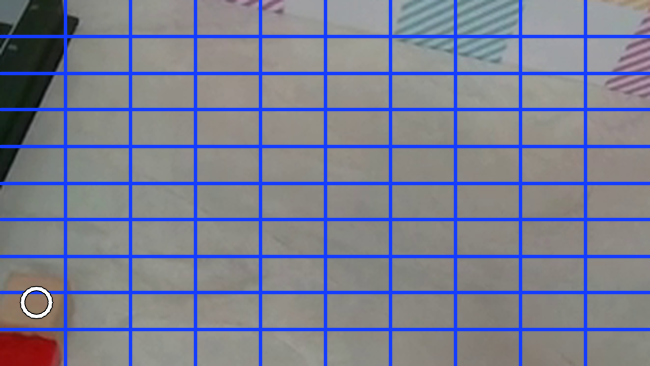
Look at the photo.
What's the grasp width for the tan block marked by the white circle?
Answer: approximately 3.3 centimetres
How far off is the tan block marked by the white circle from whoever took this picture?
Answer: approximately 38.8 centimetres
